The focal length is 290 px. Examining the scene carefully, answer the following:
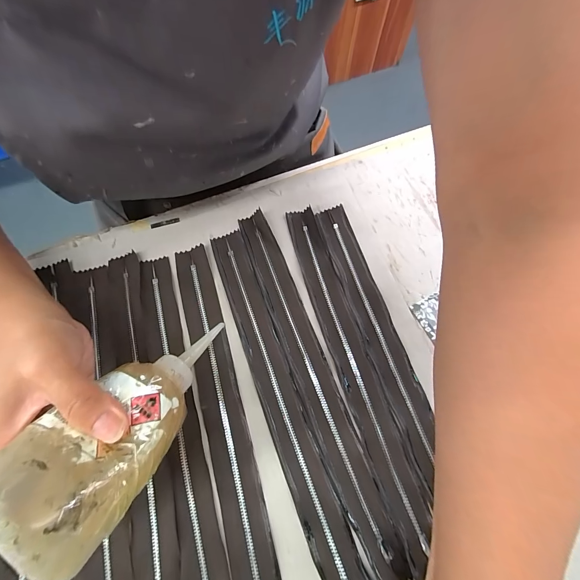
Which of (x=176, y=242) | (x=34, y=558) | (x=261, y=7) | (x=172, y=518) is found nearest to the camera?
(x=34, y=558)

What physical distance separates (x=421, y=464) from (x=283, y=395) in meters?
0.119

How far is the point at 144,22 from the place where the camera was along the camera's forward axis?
133 mm

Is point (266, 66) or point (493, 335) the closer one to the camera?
point (493, 335)

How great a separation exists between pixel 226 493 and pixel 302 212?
0.259 metres

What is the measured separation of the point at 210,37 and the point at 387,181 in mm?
237

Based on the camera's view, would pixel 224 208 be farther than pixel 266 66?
Yes

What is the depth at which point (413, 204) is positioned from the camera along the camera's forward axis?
31.9 cm

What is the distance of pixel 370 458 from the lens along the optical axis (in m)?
0.231

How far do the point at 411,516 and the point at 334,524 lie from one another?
0.188 feet

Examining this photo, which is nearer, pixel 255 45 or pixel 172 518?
pixel 255 45

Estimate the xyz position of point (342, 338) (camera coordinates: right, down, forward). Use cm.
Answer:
(4.8, 4.4, 26.5)

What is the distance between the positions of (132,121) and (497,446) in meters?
0.258

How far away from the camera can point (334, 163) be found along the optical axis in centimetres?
33.4

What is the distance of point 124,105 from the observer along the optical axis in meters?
0.167

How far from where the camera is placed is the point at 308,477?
0.735 ft

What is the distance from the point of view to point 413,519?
0.705ft

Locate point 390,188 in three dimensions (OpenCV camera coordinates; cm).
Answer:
(11.2, -11.4, 32.4)

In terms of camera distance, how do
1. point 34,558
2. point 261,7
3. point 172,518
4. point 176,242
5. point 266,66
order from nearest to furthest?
point 34,558 < point 261,7 < point 266,66 < point 172,518 < point 176,242

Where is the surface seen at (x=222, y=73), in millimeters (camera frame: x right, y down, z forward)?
(-39, -125, 164)

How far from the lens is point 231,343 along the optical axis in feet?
0.849

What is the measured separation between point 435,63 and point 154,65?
14.2 cm

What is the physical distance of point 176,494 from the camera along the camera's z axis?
0.215 m
